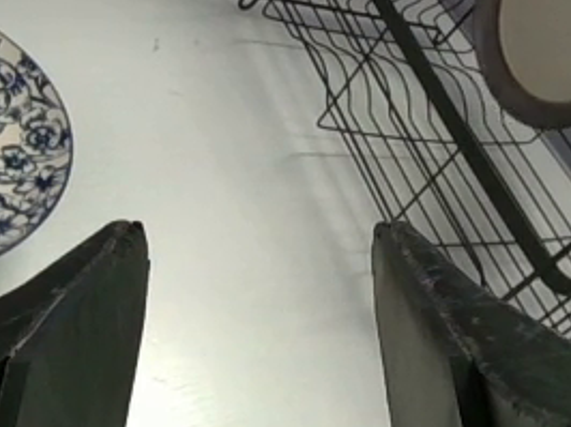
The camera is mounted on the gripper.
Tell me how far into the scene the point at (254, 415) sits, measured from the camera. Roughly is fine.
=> 20 in
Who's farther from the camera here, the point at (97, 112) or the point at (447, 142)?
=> the point at (447, 142)
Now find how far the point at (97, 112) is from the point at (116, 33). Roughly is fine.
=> 4 in
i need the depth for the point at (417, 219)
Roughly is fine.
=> 28 in
